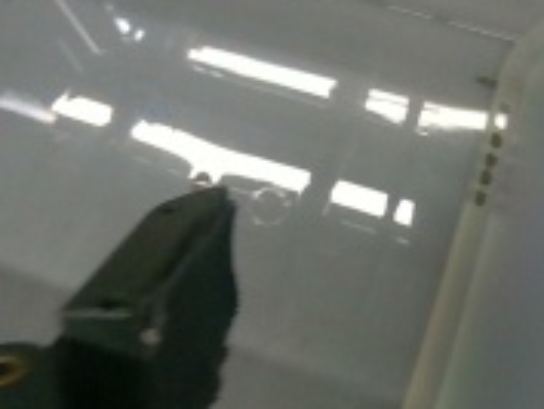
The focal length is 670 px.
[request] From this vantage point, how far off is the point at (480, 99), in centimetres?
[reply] Approximately 21 cm.
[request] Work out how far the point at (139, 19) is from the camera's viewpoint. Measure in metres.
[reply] Approximately 0.24 m.
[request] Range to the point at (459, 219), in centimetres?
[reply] Approximately 20 cm.
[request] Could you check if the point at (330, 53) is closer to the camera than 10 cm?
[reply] No.
